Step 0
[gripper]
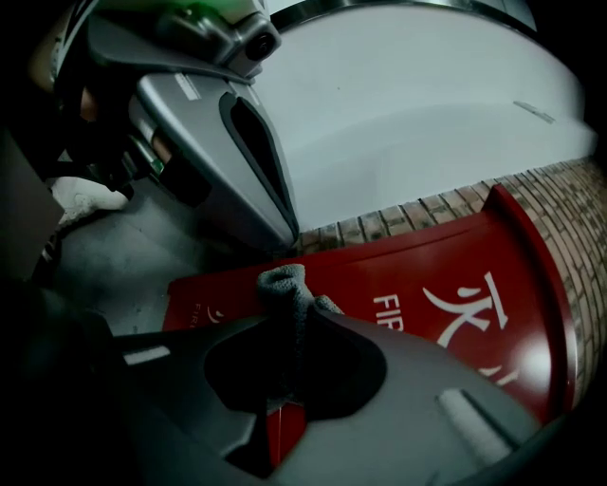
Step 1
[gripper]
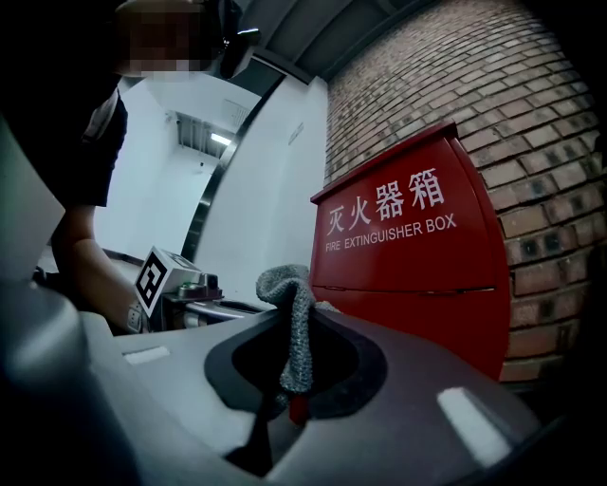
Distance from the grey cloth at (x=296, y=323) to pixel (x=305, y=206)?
roughly 631 mm
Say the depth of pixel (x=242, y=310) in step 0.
About 142 mm.
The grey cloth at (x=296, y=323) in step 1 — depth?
92 mm or so.
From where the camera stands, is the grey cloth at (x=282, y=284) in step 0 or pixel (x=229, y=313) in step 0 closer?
The grey cloth at (x=282, y=284) in step 0.
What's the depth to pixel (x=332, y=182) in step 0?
Its depth is about 313 mm.
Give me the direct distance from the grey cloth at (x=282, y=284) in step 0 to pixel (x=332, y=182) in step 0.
They're about 277 mm apart.
